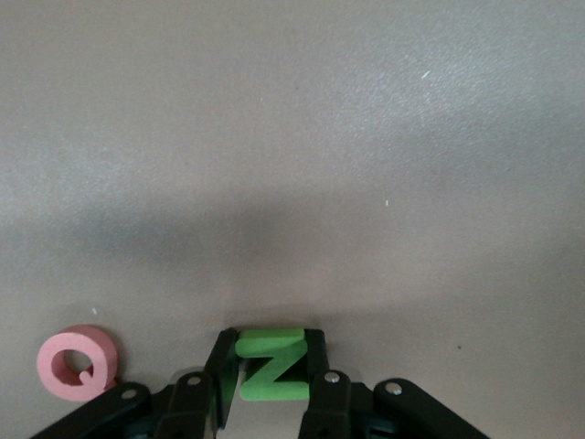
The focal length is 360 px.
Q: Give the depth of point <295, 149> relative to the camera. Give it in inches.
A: Point <295, 149> lies at roughly 5.7 in from the camera.
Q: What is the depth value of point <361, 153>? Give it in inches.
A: The range from the camera to point <361, 153> is 5.7 in.
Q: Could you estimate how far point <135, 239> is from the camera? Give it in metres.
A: Seen from the camera, point <135, 239> lies at a depth of 0.153 m.
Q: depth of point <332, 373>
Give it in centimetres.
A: The distance between the lens and point <332, 373> is 11.8 cm.
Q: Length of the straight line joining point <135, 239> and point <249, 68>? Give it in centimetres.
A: The distance from point <135, 239> to point <249, 68> is 8.7 cm.
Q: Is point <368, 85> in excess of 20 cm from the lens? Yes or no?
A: no
